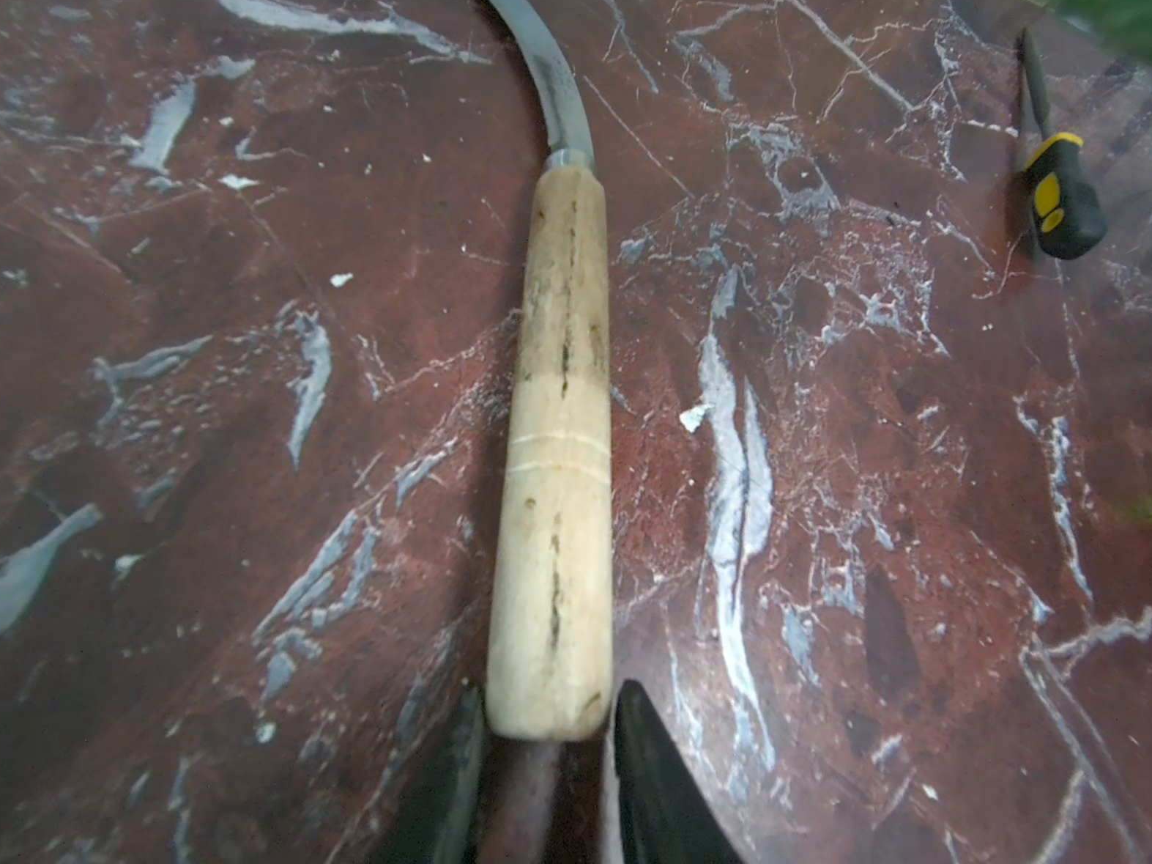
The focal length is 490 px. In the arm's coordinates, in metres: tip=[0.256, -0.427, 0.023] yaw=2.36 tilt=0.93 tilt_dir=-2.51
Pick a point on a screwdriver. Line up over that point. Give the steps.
Screwdriver: at (1066, 215)
Where the gripper would land: (550, 702)
Gap right in the picture ~ 0.195 m
Gap up in the picture ~ 0.150 m
Picture right, in the arm's axes = (cos(yaw), sin(yaw)) = (cos(2.36), sin(2.36)) = (-0.710, 0.704)
Picture up, in the arm's axes = (-sin(yaw), cos(yaw)) = (-0.704, -0.710)
Move = gap right * picture right + gap up * picture up = 0.195 * (-0.710, 0.704) + 0.150 * (-0.704, -0.710) = (-0.244, 0.031) m
New position = tip + move = (0.256, -0.427) + (-0.244, 0.031) = (0.012, -0.396) m
Distance to move = sqrt((-0.244)**2 + 0.031**2) = 0.246 m
Lined up before the move (within 0.02 m)? 0.246 >= 0.02, so no
